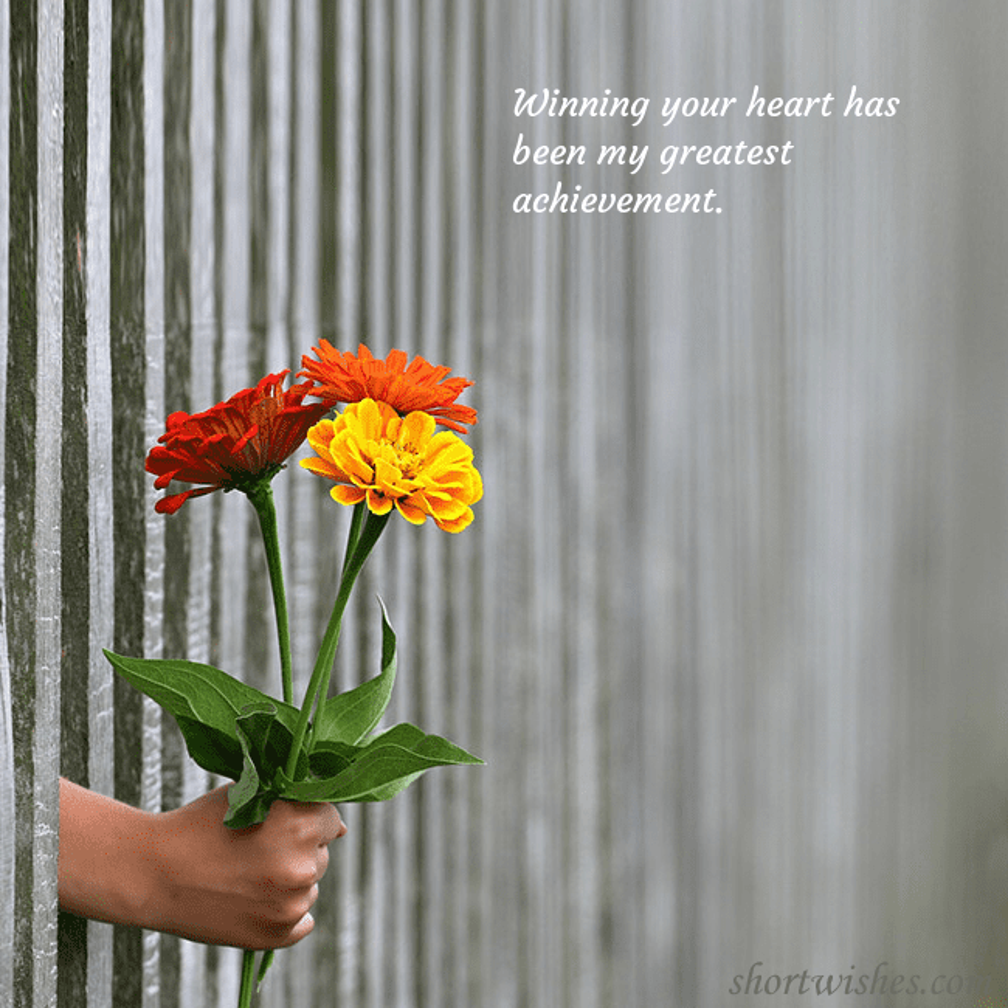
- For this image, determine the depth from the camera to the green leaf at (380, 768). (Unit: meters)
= 0.599
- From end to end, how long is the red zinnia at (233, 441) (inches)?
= 2.9
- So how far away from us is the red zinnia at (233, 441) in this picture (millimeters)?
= 577
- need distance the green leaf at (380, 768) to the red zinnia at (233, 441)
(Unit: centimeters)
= 14.3
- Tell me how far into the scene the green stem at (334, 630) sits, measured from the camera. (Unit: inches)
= 23.6
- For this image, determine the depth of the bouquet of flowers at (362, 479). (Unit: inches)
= 22.1
